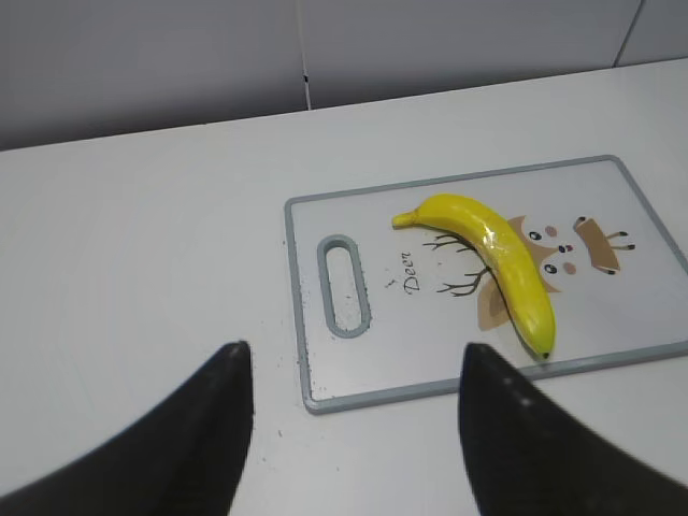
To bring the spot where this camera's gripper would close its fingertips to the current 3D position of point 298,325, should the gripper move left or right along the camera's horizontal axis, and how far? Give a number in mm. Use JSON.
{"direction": "left", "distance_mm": 46}

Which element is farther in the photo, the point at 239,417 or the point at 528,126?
the point at 528,126

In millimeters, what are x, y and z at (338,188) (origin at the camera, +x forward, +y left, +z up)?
(572, 10, 58)

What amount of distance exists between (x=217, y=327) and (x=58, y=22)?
0.373 metres

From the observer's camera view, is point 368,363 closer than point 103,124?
Yes

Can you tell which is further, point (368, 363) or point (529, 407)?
point (368, 363)

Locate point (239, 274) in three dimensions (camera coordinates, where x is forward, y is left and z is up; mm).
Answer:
(519, 106, -32)

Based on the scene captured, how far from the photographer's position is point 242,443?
11.0 cm

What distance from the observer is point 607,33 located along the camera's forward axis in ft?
2.084

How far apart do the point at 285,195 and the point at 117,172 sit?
0.680 feet

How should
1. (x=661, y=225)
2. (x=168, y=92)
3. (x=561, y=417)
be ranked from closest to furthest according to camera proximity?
(x=561, y=417) < (x=661, y=225) < (x=168, y=92)

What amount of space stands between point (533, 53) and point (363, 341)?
1.393 ft

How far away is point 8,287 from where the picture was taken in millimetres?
536

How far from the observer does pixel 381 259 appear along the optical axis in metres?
0.509

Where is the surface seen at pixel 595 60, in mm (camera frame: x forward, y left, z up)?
(665, -310, 227)

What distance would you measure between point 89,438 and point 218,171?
301 millimetres

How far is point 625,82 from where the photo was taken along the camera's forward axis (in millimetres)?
628

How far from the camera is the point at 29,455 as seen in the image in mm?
434

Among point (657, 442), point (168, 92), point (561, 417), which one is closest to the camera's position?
point (561, 417)

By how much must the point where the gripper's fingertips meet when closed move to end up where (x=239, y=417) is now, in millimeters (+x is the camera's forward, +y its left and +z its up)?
(-14, 24, -3)

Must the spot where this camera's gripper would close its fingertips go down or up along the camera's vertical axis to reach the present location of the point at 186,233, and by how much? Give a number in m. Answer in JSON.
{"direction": "up", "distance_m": 0.042}

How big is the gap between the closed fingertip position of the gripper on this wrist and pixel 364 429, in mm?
324

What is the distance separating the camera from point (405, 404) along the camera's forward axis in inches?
16.95

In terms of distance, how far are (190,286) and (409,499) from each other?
0.907 feet

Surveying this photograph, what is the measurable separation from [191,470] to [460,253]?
44.6 cm

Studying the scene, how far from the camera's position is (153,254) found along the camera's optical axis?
54.4cm

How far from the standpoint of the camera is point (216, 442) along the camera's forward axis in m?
0.093
